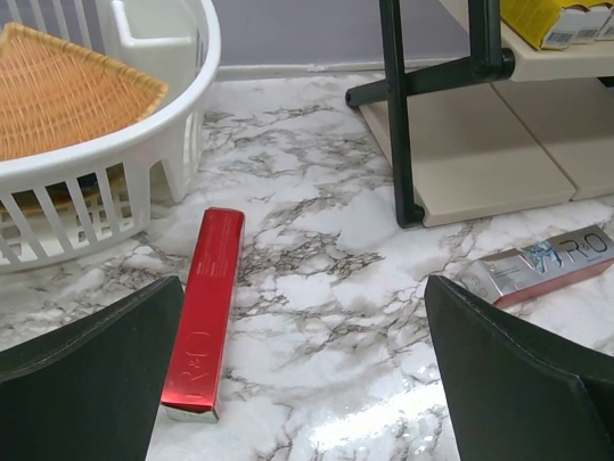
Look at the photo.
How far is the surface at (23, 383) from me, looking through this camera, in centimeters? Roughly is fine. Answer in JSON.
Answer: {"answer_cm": 7}
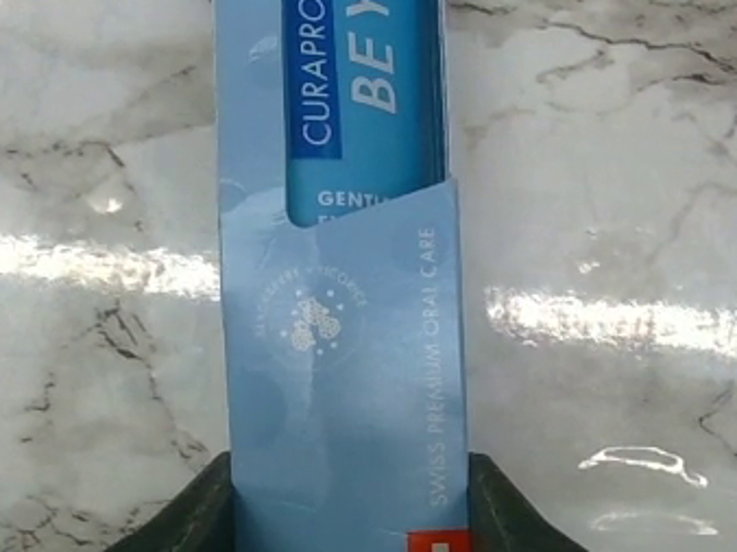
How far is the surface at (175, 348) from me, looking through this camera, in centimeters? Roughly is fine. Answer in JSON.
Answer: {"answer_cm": 17}
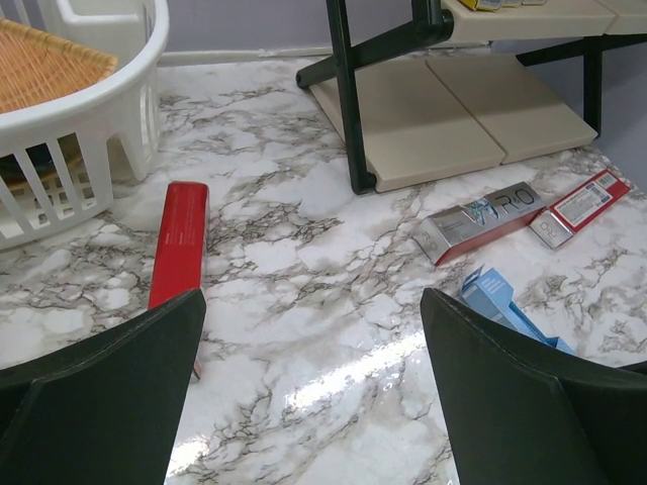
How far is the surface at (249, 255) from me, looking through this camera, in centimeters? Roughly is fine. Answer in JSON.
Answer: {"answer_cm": 43}
